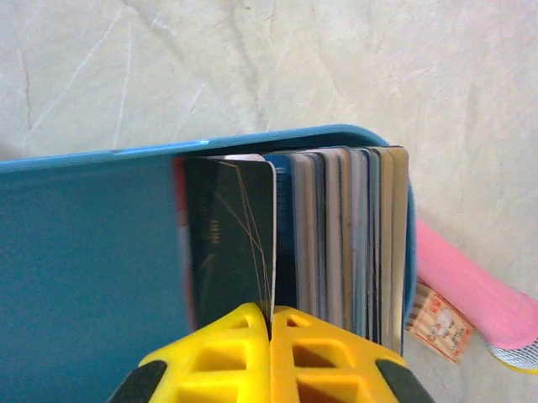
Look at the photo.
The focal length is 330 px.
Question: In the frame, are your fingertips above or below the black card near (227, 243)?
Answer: Below

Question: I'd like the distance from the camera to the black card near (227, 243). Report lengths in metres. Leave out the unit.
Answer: 0.103

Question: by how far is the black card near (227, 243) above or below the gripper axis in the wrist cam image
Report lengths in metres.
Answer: up 0.015

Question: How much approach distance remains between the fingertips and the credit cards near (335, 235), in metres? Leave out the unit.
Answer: 0.022

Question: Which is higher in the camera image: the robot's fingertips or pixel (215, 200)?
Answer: Pixel (215, 200)

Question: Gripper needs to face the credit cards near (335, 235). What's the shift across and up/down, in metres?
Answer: right 0.021, up 0.016

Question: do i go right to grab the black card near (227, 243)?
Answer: Nope

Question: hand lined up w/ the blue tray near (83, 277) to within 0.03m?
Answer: Nope

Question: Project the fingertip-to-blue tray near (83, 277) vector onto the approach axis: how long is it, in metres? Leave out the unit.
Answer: 0.027

